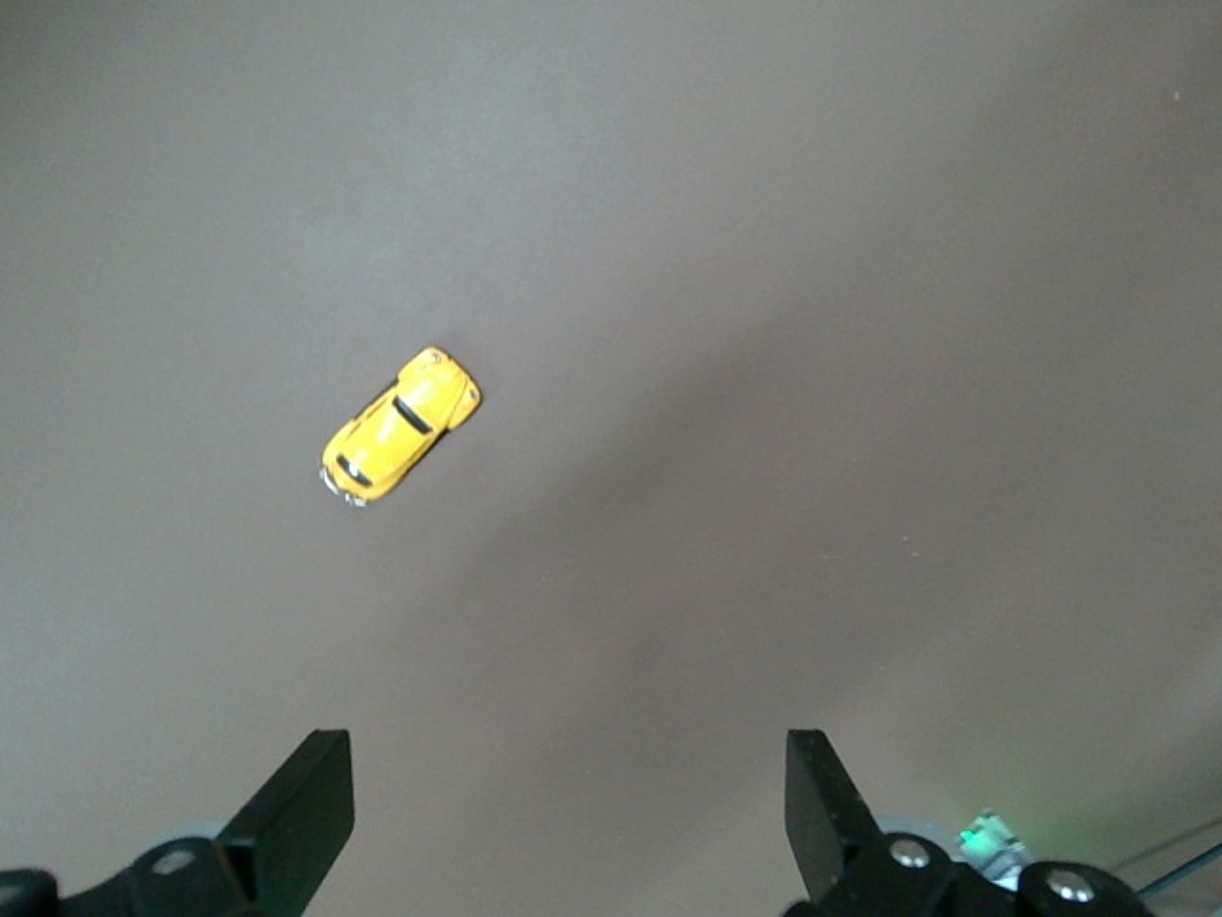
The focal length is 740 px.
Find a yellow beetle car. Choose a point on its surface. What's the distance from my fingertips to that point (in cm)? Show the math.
Where the fingertips would meet: pixel (570, 746), depth ≈ 16.4 cm
Yellow beetle car: pixel (430, 400), depth ≈ 44.1 cm
Ahead = object depth − fingertip depth = 44.1 − 16.4 = 27.7 cm
Right of the fingertips ≈ -10.1 cm
Down from the fingertips ≈ -10.2 cm
Total distance = √(ahead² + right² + down²) = √(27.7² + (-10.1)² + (-10.2)²) = 31.2 cm
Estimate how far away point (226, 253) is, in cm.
43.3
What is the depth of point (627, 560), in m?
0.511
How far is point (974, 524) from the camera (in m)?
0.539
